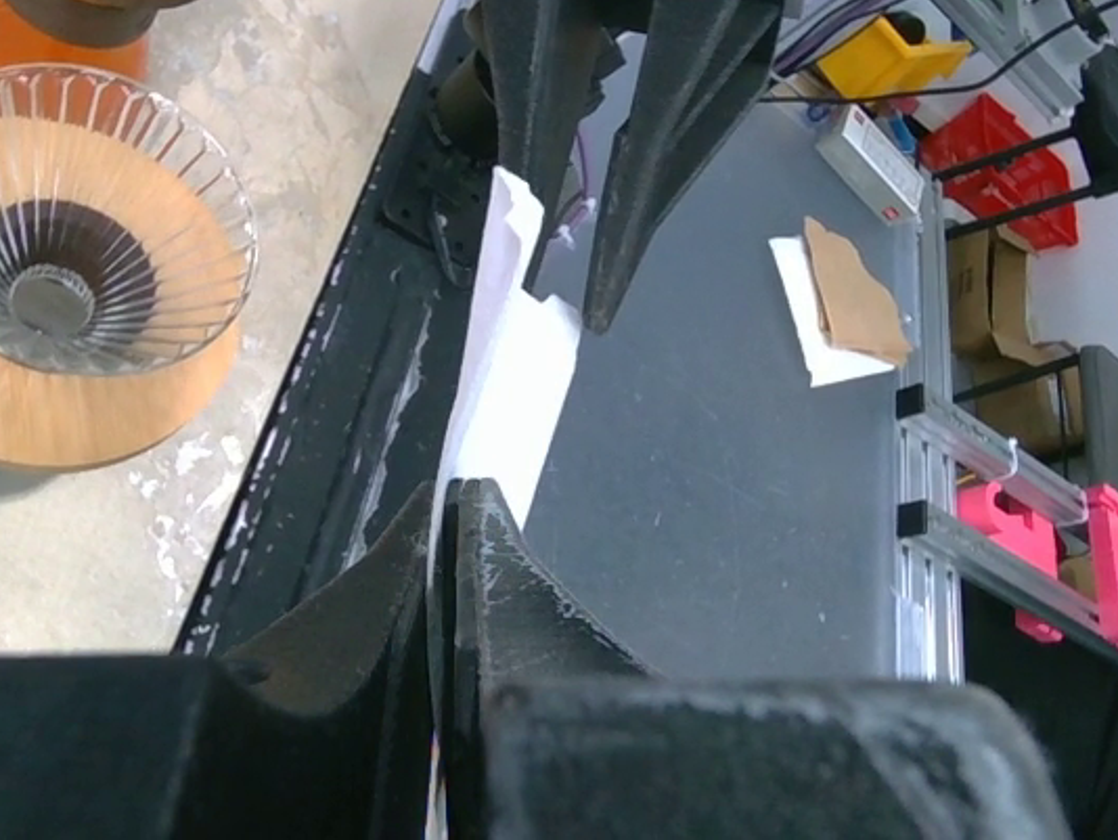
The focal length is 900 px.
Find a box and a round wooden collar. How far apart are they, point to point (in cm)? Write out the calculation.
Box: at (863, 153), depth ≈ 85.2 cm
Round wooden collar: at (24, 420), depth ≈ 26.9 cm
Gap across the image ≈ 52.4 cm
Depth gap = 85.2 - 26.9 = 58.3 cm
Straight-line distance = √(gap across the image² + depth gap²) = √(52.4² + 58.3²) = 78.4 cm
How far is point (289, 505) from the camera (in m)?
0.45
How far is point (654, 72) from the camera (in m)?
0.17
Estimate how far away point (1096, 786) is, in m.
0.85
